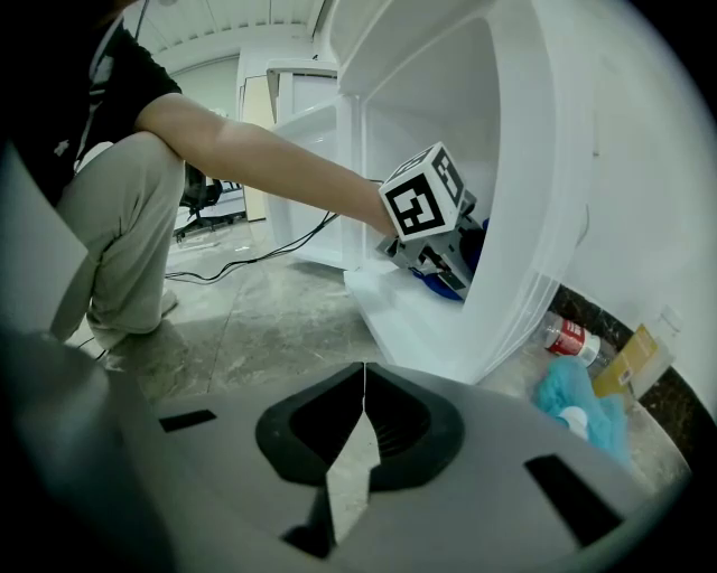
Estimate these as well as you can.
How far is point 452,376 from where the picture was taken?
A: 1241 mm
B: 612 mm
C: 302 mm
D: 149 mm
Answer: D
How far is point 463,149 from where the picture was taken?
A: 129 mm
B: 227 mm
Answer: B
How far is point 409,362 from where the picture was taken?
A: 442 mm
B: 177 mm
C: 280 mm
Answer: B
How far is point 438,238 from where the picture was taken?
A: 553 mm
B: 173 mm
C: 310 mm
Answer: B
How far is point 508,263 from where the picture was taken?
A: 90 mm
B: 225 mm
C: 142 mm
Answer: A
